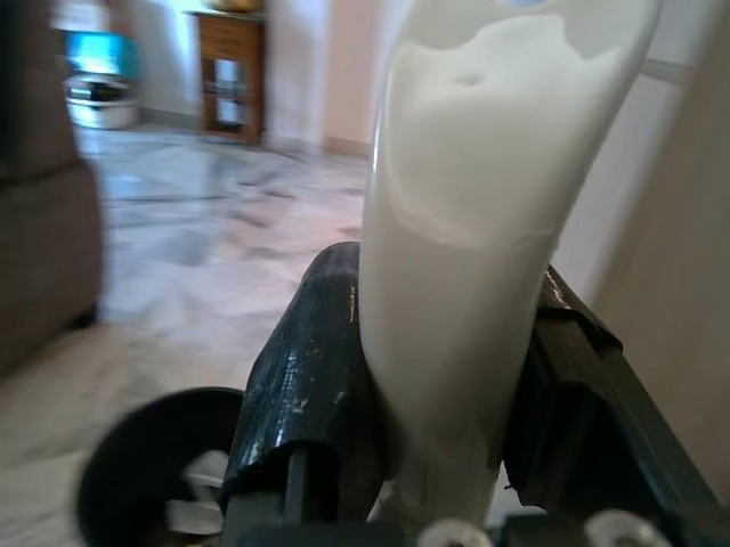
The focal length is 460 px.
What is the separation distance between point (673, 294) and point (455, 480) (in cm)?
89.1

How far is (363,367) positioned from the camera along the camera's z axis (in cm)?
6.1

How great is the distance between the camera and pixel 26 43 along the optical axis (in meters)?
0.814

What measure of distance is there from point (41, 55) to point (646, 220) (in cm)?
110.1

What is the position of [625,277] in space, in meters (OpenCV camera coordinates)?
(0.448, 0.018, 0.799)

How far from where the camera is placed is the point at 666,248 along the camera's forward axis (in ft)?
2.548

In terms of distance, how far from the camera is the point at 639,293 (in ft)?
2.638

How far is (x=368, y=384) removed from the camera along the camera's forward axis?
61 mm

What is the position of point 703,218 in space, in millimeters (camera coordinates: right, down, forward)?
(551, -80, 756)

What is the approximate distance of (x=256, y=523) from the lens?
72 mm

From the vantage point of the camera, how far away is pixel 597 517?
0.225 feet

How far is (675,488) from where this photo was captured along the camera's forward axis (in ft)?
0.234

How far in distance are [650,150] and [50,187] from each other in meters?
1.080

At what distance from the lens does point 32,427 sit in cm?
90.9

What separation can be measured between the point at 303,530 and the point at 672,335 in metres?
0.932

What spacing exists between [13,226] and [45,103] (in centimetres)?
23.8

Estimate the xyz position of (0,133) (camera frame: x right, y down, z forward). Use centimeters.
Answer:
(-64.2, -23.4, 81.1)
